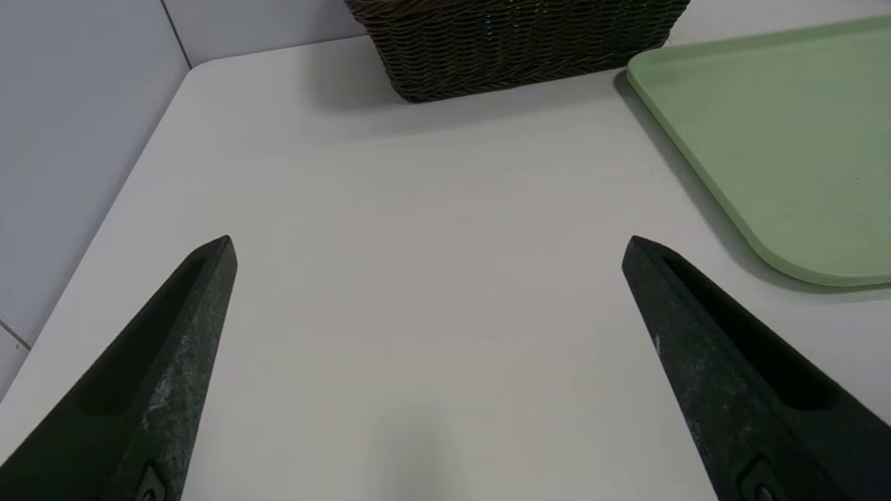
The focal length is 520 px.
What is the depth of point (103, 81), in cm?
42.1
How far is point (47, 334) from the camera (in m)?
0.325
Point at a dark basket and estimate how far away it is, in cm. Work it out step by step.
Position in the image: (492, 33)
Edge pixels: (372, 39), (665, 39)
Size in the image = 665 − 372 = 293 px
Real size ≈ 23.8 cm
Distance from the camera = focal length × real size / size in the image = 520 × 23.8 / 293 = 42.2 cm
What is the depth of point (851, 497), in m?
0.061
